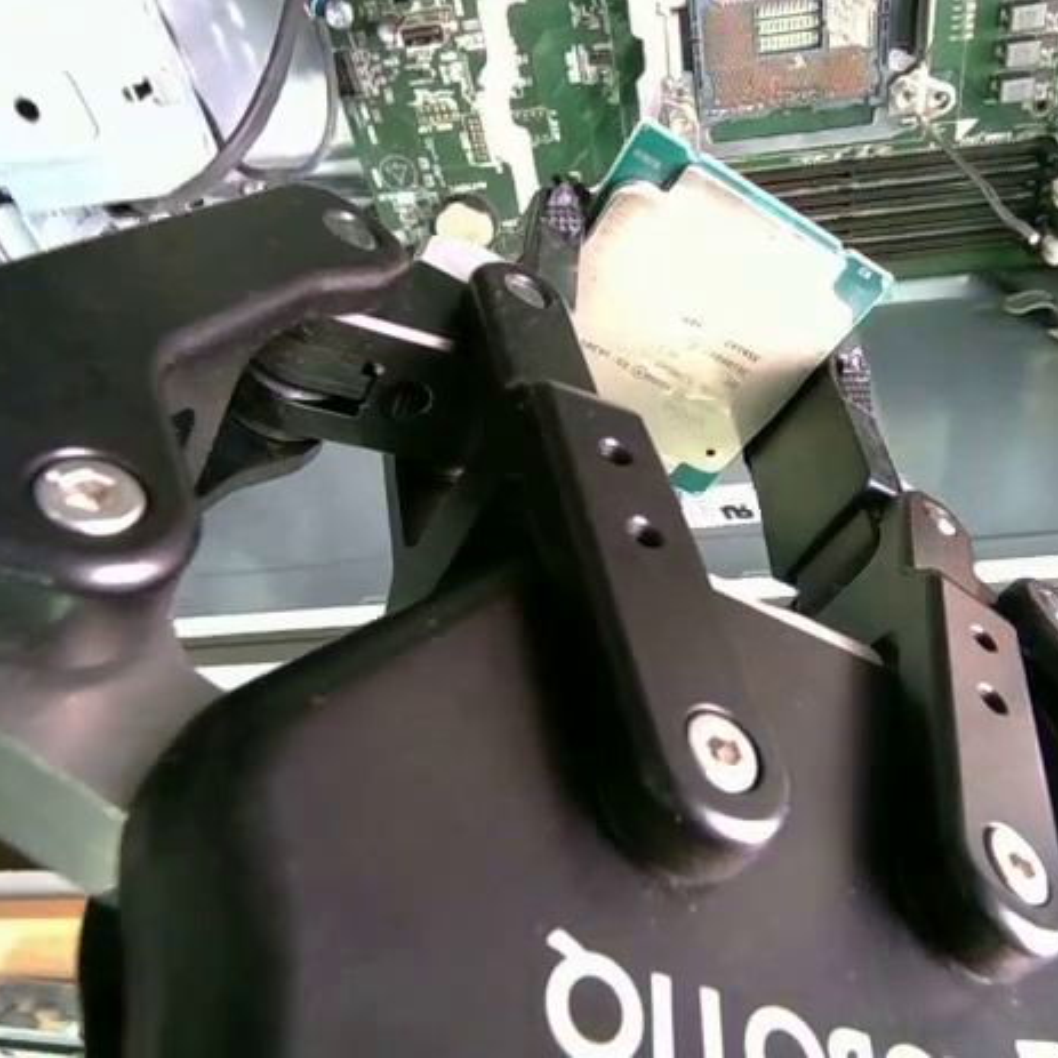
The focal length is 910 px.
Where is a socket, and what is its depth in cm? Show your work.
Position in the image: (791, 30)
Edge pixels: (698, 41), (884, 23)
Span in pixels = √((884 − 698)² + (41 − 23)²) = 187 px
Real span ≈ 5.5 cm
Distance = focal length × real span ÷ span in pixels = 910 × 5.5 ÷ 187 = 26.8 cm
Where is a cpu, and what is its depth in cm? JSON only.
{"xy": [714, 325], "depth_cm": 14.7}
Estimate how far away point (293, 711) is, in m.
0.06
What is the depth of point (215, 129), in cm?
23.7
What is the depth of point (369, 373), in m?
0.11
